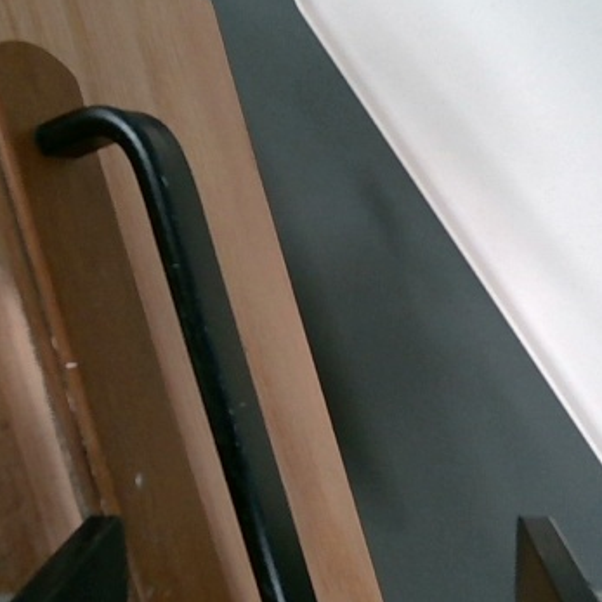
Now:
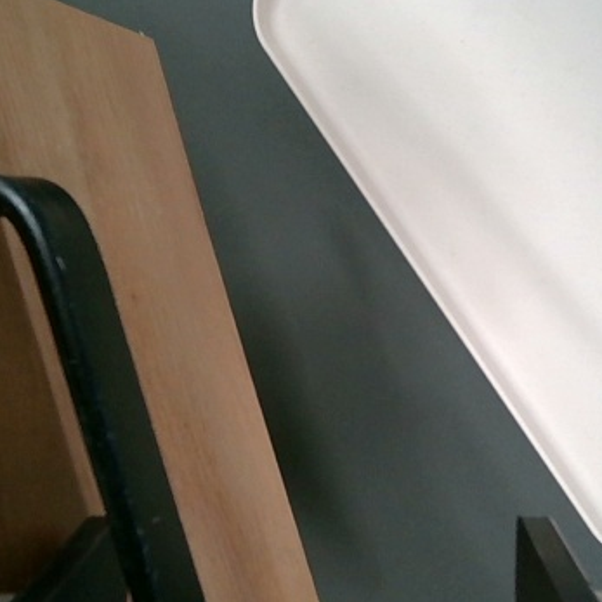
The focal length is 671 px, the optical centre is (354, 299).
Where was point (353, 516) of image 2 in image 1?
[381, 460]
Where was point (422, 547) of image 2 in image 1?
[446, 489]
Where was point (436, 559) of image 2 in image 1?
[459, 500]
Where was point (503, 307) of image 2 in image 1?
[528, 261]
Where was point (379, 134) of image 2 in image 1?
[410, 95]
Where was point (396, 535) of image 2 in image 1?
[422, 478]
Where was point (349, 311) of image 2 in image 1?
[380, 265]
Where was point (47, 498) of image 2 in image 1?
[142, 393]
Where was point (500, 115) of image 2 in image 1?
[528, 76]
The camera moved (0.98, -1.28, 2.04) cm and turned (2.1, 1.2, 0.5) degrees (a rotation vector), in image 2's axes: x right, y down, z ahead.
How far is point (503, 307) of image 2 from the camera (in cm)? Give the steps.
Same point in image 1: (528, 261)
Lens distortion: small
Corrected for the turn = (528, 261) rotated by (-2.1, -1.2, -0.5) degrees = (513, 284)
Parallax in y = 284 − 307 = -23 px
Pixels from centre = 284 − 299 = -15 px
Depth = (focal length × move down − pixels from centre × move ahead) / parallax = (671 × (-1.28) − (-15) × 2.04) / (-23) = (-858.88 − (-30.6)) / (-23) = -828.28 / (-23) = 36.0 cm
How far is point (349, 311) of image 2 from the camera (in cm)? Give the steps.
Same point in image 1: (380, 265)
Lens distortion: small
Corrected for the turn = (380, 265) rotated by (-2.1, -1.2, -0.5) degrees = (366, 289)
Parallax in y = 289 − 311 = -22 px
Pixels from centre = 289 − 299 = -10 px
Depth = (focal length × move down − pixels from centre × move ahead) / parallax = (671 × (-1.28) − (-10) × 2.04) / (-22) = (-858.88 − (-20.4)) / (-22) = -838.48 / (-22) = 38.1 cm
